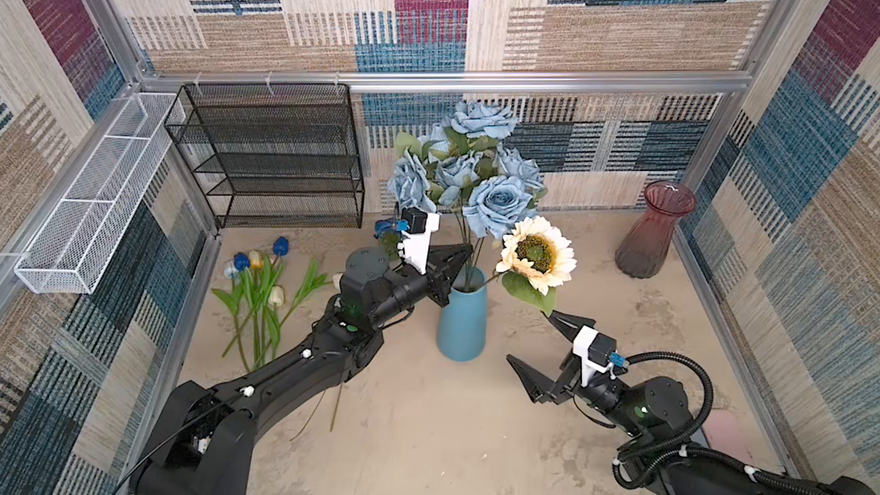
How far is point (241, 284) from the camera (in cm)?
107.0
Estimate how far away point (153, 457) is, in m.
0.460
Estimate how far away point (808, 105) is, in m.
0.846
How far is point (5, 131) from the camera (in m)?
0.660
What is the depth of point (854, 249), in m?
0.755
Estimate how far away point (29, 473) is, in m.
0.685
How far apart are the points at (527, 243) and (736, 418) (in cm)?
60.7
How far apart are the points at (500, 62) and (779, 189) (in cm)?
58.8
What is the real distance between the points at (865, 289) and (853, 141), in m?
0.231
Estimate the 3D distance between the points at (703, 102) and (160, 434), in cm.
116.6
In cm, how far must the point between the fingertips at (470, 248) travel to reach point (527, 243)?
16.6
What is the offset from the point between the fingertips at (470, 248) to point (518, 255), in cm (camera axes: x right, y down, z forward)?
4.6, 1.4, -16.2
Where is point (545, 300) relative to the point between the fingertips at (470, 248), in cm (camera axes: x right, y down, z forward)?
8.5, 7.2, -14.2
